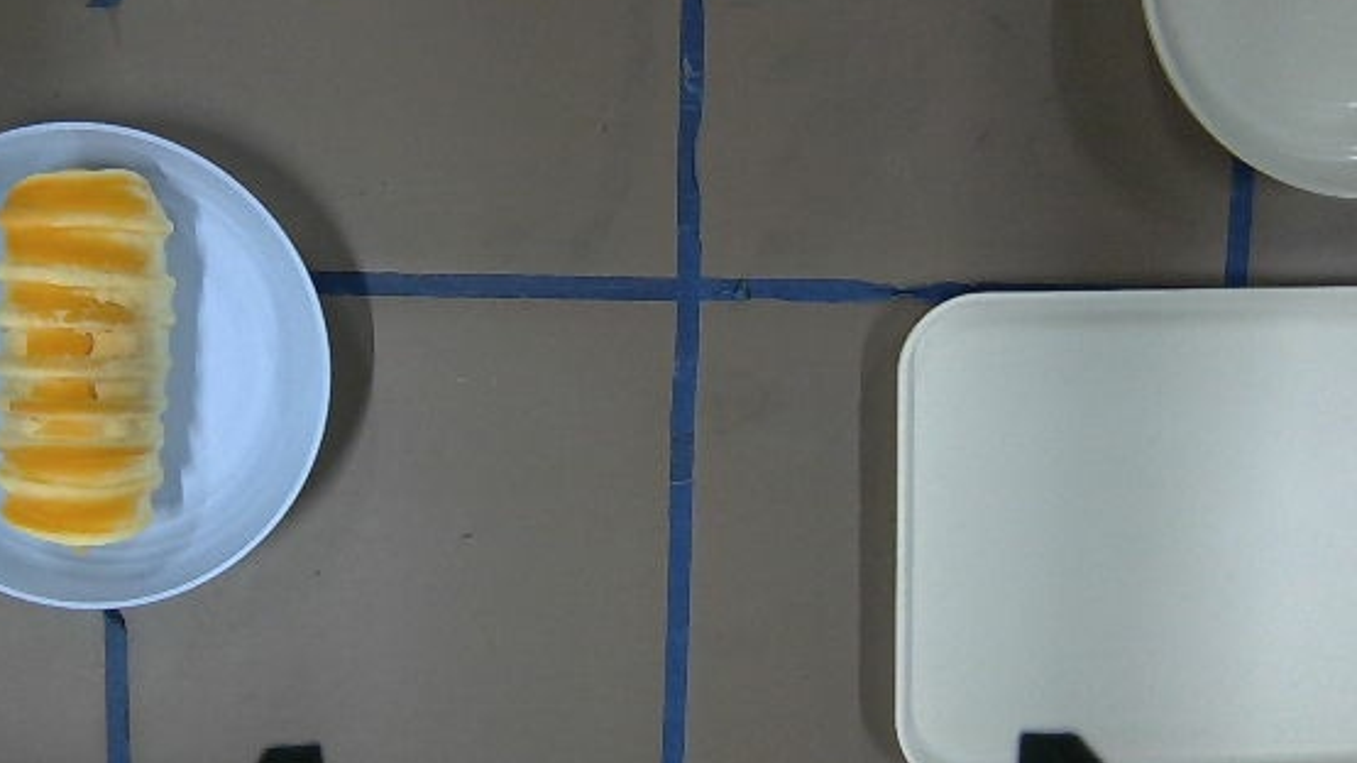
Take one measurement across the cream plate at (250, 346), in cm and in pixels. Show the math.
Physical span ~ 20.2 cm
Opposite edges: (84, 123), (84, 607)
Apparent span = 607 - 123 = 484 px
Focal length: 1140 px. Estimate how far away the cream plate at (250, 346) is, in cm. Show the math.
Depth = focal length * physical span / apparent span = 1140 * 20.2 / 484 = 47.6 cm
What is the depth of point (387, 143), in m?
0.482
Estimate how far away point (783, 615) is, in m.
0.502
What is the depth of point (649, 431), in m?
0.494
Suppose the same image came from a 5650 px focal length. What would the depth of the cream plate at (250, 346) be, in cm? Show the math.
Depth = focal length * physical span / apparent span = 5650 * 20.2 / 484 = 235.8 cm
